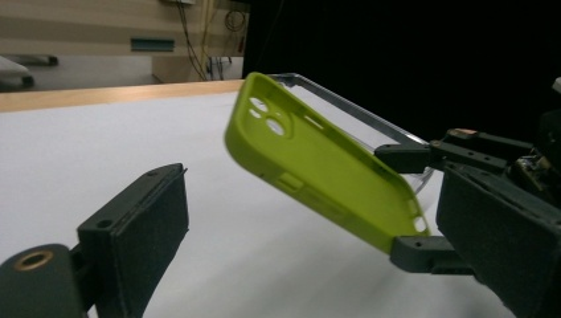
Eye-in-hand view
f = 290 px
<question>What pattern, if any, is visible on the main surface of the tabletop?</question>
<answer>None; it is plain</answer>
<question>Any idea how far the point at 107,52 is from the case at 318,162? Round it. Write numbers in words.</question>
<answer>One hundred forty-five centimetres.</answer>
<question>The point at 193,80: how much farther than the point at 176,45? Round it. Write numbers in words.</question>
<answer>Twenty-four centimetres.</answer>
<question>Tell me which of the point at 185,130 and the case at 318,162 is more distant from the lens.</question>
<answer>The point at 185,130.</answer>
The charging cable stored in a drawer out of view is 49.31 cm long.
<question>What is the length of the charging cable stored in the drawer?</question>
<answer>The charging cable is 49.31 cm long.</answer>
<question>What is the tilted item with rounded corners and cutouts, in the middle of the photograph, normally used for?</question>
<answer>It is normally used to protect a mobile phone from knocks and scratches.</answer>
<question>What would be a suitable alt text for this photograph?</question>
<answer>A lime-green phone case is tilted above a white table, with black gripper parts on either side.</answer>
